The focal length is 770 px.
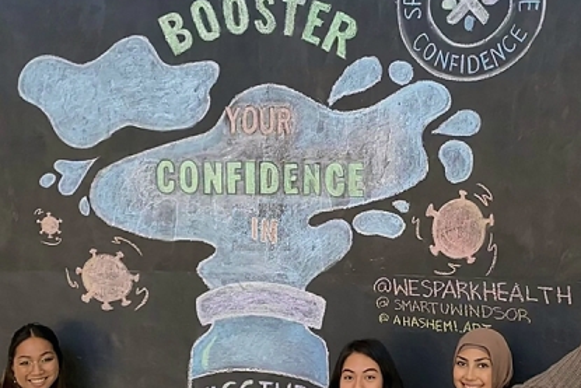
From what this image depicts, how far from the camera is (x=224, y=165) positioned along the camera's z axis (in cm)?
230

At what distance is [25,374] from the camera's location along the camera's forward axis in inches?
90.0

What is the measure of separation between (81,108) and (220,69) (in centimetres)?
46

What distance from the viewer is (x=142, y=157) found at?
2365mm

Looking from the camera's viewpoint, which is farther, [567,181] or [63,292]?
[63,292]

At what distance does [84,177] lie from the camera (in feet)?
7.90

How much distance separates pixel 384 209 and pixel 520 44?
582 mm

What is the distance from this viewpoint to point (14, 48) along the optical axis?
2.43 m

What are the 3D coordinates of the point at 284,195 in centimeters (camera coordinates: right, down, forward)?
(-2, 0, 227)

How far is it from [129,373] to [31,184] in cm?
67

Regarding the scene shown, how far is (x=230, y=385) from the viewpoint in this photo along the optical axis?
2.34 metres

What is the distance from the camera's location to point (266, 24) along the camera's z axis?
2258 mm

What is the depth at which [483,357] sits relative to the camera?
1.94 metres

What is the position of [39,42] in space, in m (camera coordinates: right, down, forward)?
(-0.77, -0.47, 2.41)

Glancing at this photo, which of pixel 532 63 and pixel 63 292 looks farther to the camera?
pixel 63 292

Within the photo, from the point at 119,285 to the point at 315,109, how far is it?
81 centimetres

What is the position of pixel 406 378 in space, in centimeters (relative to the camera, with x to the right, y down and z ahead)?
(34, 53, 222)

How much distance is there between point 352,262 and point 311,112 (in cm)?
45

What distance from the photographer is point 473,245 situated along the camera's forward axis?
2.13m

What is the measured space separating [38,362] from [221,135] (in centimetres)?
86
